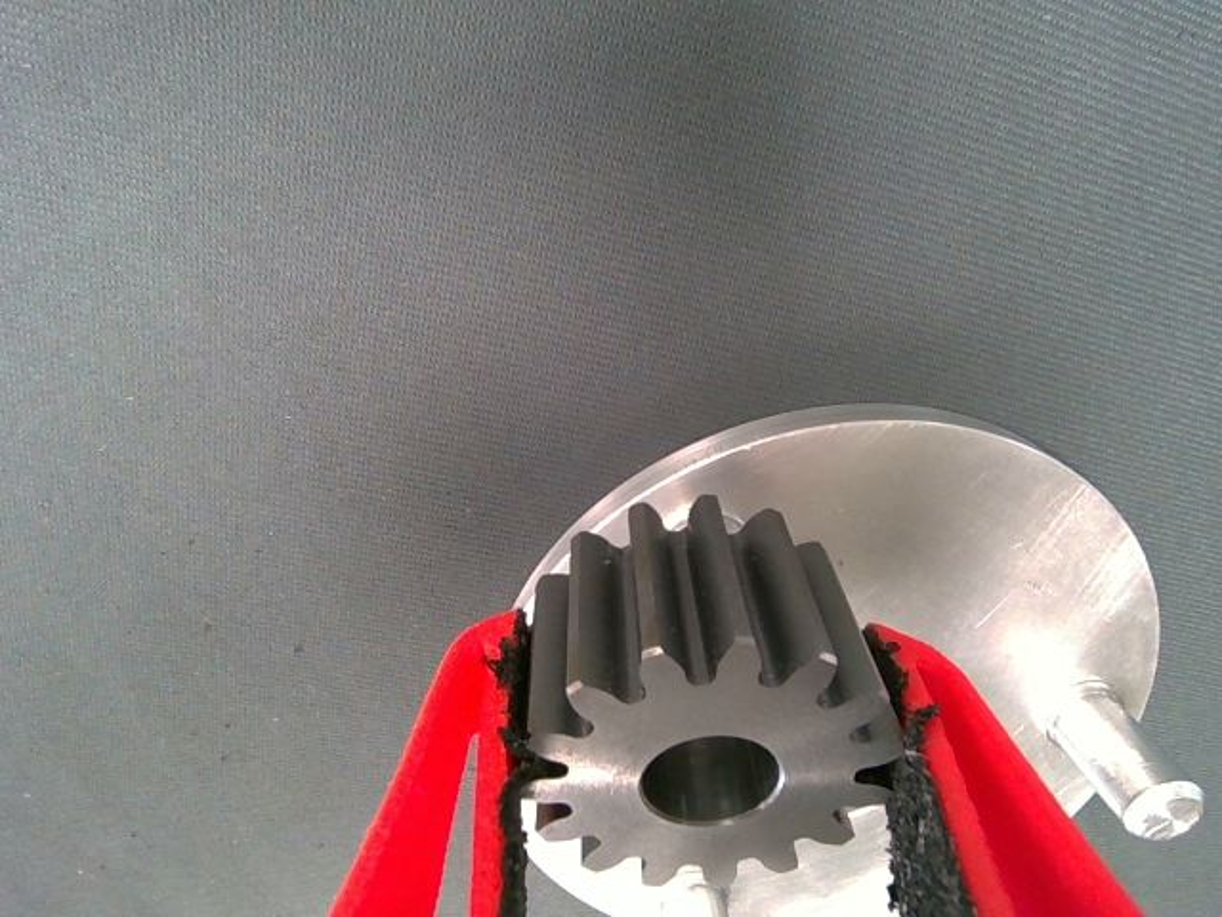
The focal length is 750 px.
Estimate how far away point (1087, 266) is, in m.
0.120
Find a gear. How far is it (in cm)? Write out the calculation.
Location: (715, 717)
Edge pixels: (529, 687), (886, 694)
Size in the image = √((886 - 529)² + (694 - 687)²) = 357 px
True size ≈ 3.7 cm
Distance = focal length × true size / size in the image = 750 × 3.7 / 357 = 7.8 cm
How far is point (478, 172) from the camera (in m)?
0.106
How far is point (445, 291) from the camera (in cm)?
11.2
